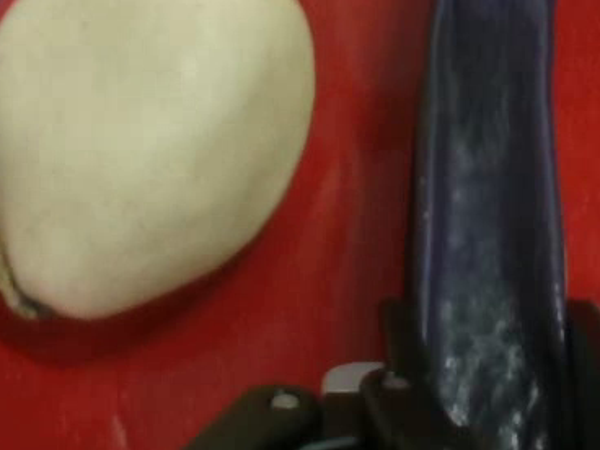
- the pale yellow potato at (139,119) depth estimate: 20.0 centimeters
- proximity winner the surface at (28,204) vs the surface at (142,336): the surface at (28,204)
- 3D distance between the long purple eggplant at (491,176) and the surface at (405,77): 8.3 centimeters
- spatial distance the pale yellow potato at (139,119) to the surface at (142,336): 6.7 centimeters
- the long purple eggplant at (491,176) depth from viewpoint: 18.6 centimeters
- deeper of the surface at (80,264) and the surface at (411,137): the surface at (411,137)
- camera-nearest of the surface at (401,26) and the surface at (216,229): the surface at (216,229)
